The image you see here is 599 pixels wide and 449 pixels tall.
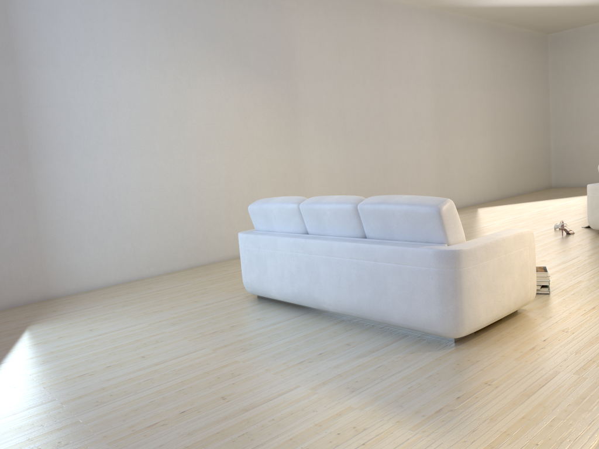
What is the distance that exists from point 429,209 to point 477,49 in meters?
8.26

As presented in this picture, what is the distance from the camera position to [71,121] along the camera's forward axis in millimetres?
5116

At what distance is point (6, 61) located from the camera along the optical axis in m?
4.72

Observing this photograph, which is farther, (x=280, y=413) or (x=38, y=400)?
(x=38, y=400)

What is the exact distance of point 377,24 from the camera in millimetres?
8093

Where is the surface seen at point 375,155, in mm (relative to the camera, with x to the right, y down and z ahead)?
(1192, -1091, 8162)

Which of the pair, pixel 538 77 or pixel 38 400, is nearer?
pixel 38 400

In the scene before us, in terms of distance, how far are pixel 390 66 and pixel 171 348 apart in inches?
253

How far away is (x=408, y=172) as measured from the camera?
8737 mm

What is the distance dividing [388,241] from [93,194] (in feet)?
11.0

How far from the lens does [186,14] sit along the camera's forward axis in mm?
5911

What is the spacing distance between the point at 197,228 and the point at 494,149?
707 cm

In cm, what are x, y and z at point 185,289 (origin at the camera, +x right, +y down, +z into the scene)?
(-110, 62, 497)

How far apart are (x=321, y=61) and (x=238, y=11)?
4.76ft

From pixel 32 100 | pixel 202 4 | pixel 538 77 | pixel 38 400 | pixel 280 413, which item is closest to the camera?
pixel 280 413

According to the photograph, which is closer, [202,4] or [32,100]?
[32,100]

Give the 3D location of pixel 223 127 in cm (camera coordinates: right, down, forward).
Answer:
(-92, -117, 628)

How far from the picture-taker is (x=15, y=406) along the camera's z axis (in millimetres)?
2660

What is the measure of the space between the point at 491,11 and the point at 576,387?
351 inches

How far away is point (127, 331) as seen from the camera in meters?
3.77

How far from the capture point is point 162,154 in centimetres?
577

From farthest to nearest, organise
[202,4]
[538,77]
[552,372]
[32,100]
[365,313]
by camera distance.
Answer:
1. [538,77]
2. [202,4]
3. [32,100]
4. [365,313]
5. [552,372]

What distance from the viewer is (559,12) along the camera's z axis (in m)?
10.1
